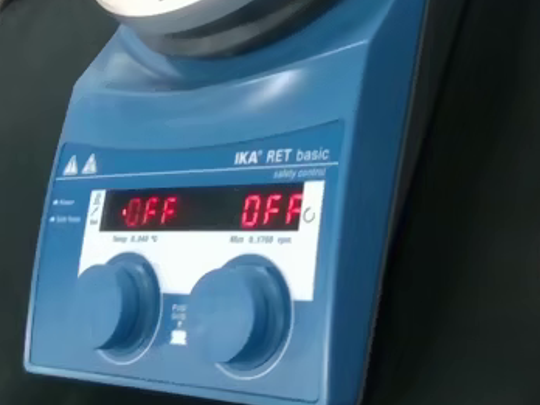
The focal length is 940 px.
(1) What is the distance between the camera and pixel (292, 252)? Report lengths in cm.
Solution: approximately 31.3 centimetres
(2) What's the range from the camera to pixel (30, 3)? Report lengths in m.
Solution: approximately 0.641 metres
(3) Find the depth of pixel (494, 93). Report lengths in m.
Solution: approximately 0.356 metres
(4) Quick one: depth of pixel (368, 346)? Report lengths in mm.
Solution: approximately 311 millimetres
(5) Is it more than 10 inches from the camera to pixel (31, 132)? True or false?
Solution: true
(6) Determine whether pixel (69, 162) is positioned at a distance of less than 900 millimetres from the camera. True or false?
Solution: true
